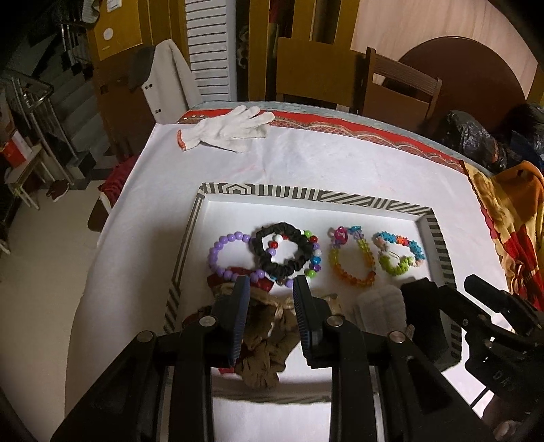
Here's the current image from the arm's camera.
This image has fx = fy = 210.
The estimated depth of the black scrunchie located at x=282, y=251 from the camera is 24.0 centimetres.
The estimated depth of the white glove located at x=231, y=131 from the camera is 35.4 centimetres.
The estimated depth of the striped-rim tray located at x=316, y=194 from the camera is 25.0 centimetres.
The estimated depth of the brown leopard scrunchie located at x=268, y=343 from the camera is 16.1 centimetres.
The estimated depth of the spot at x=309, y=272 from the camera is 22.2 centimetres.
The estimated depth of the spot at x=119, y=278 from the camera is 20.6 centimetres.
